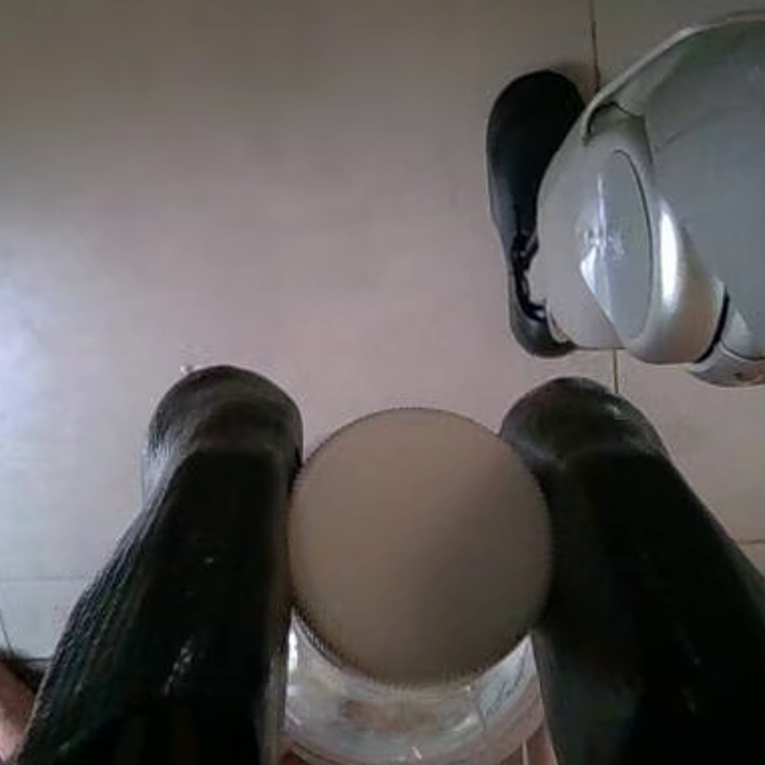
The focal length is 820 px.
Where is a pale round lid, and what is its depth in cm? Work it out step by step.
Position in the image: (418, 529)
Opposite edges: (420, 410), (420, 681)
Apparent size = 681 - 410 = 271 px
Real size ≈ 2.6 cm
Distance from the camera = focal length × real size / apparent size = 820 × 2.6 / 271 = 7.9 cm
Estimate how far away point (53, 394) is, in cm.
71.0
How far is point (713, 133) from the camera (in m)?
0.184
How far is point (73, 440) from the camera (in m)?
0.720
